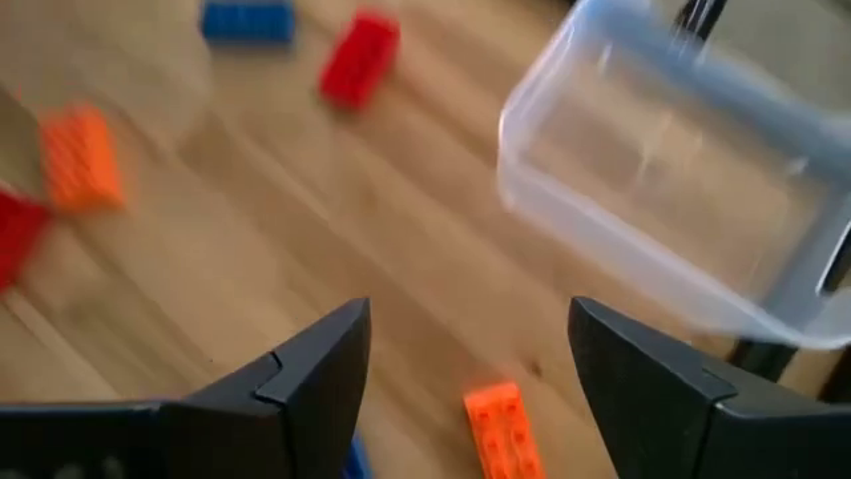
gripper tip distance to the orange block at [81, 168] (millimetres) = 297
the blue block at [237, 21] sideways distance from gripper (millimetres) = 151 to the left
fingertips to the blue block at [237, 21] along approach axis (millimetres) = 240
